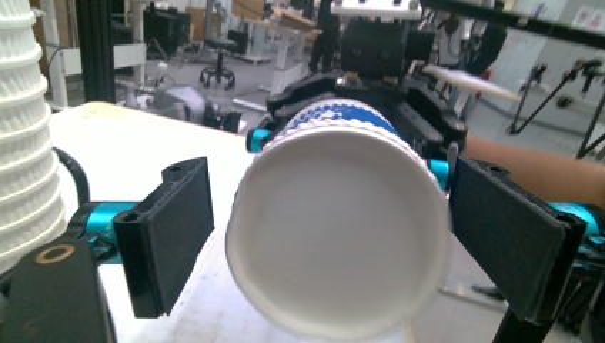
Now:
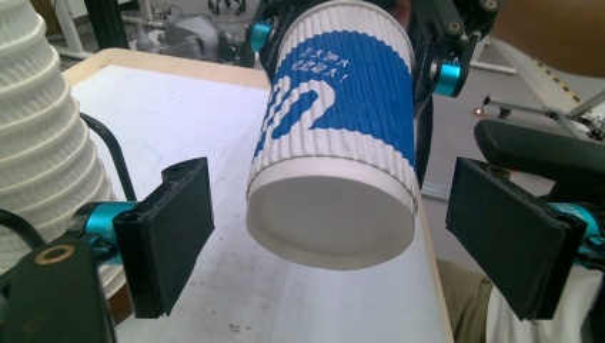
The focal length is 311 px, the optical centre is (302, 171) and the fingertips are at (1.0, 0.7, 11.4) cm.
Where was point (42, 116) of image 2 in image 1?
[11, 137]
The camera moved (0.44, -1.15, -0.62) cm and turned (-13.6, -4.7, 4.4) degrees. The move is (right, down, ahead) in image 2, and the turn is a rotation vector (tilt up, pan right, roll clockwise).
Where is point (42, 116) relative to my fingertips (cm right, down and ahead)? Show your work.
In image 1: (11, 137)
Lens distortion: small
Corrected for the turn = (11, 137) rotated by (13.6, 4.7, -4.4) degrees = (40, 86)
Parallax in y = 86 - 116 = -30 px
Pixels from centre = 86 - 171 = -85 px
Depth = (focal length * move down - pixels from centre * move ahead) / parallax = (311 * (-1.15) - (-85) * (-0.62)) / (-30) = (-357.65 - 52.7) / (-30) = -410.35 / (-30) = 13.7 cm
Right of the camera = (x - centre x) * depth / focal length = (42 - 302) * 13.7 / 311 = -11.5 cm
Down from the camera = (y - centre y) * depth / focal length = (116 - 171) * 13.7 / 311 = -2.4 cm
From the fingertips = (right, down, depth) - fingertips = (-11.5, -2.4, 13.7) - (1.0, 0.7, 11.4) = (-12.5, -3.1, 2.3) cm
Would closing now pinch that exact spot? no
